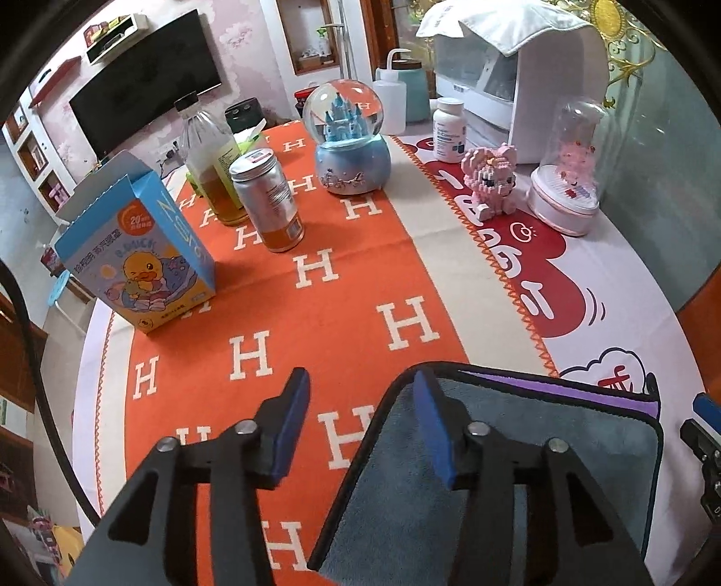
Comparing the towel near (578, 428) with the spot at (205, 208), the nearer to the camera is the towel near (578, 428).
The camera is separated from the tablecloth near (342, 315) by 25 cm.
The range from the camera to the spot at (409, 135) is 44 cm.
